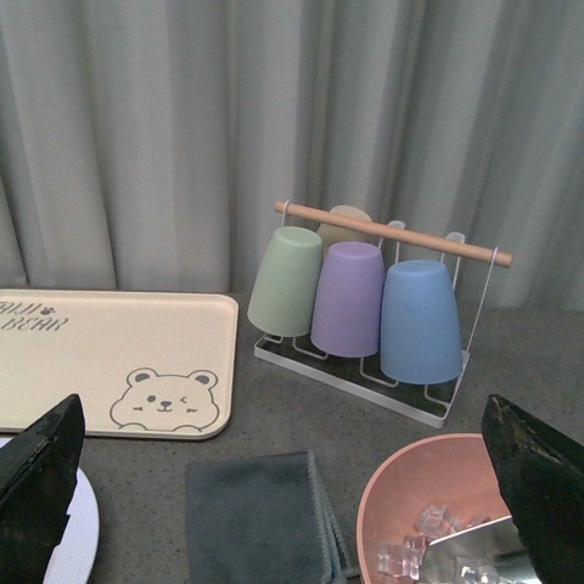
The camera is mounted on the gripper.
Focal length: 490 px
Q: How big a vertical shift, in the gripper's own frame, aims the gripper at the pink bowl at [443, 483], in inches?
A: down 9.4 in
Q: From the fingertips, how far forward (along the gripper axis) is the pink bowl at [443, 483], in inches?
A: 6.9 in
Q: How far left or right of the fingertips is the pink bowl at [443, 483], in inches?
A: right 6.0 in
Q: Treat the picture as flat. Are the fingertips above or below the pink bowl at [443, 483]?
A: above
